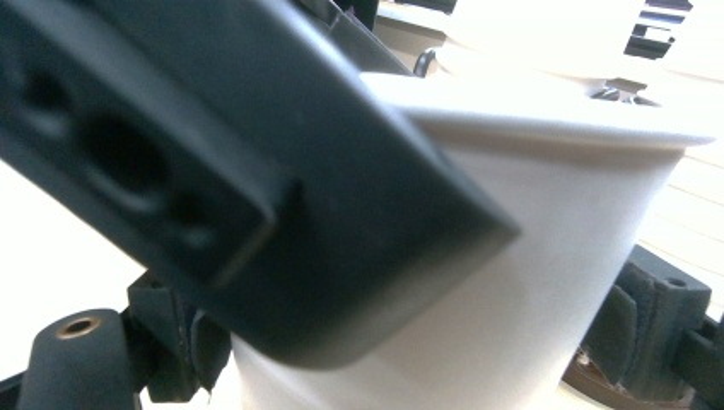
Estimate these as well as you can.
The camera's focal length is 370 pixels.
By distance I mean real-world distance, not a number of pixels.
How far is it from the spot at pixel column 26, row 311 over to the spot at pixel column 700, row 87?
about 29.4 centimeters
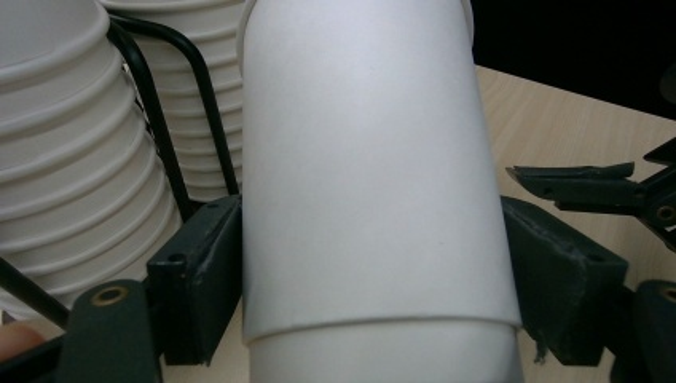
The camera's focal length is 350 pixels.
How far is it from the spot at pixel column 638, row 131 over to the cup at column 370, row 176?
about 38.3 centimeters
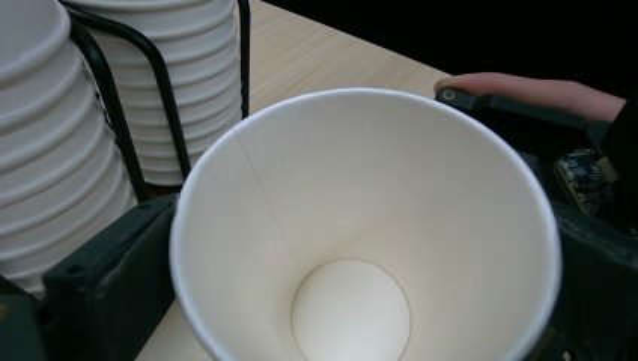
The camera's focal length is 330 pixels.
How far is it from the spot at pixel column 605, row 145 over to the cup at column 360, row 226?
about 8.0 centimeters
